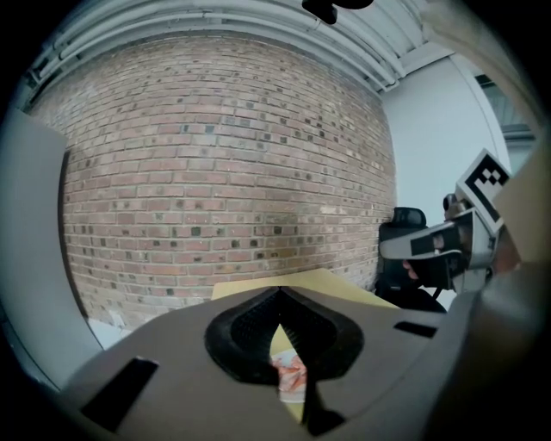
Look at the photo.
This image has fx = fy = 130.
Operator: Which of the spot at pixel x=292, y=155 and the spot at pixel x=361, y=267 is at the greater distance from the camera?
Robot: The spot at pixel x=361, y=267.
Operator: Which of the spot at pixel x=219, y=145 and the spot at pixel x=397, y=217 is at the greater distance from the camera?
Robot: The spot at pixel x=397, y=217.
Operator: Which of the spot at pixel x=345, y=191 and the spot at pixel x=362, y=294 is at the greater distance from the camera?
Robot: The spot at pixel x=345, y=191.
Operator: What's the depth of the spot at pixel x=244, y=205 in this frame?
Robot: 58 cm.
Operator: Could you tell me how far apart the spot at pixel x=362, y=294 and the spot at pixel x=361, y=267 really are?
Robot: 58 cm.
